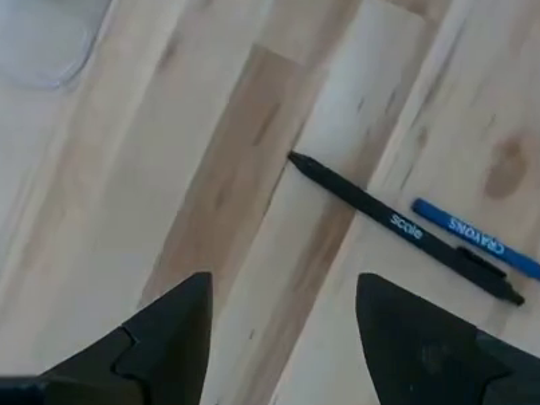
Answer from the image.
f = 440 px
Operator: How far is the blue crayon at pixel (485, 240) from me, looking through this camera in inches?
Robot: 9
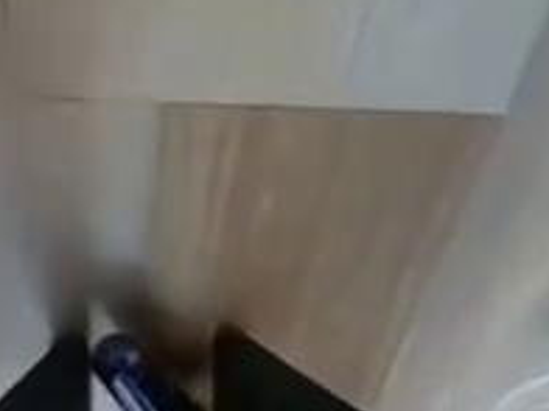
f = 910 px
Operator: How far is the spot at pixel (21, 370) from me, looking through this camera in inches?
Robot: 4
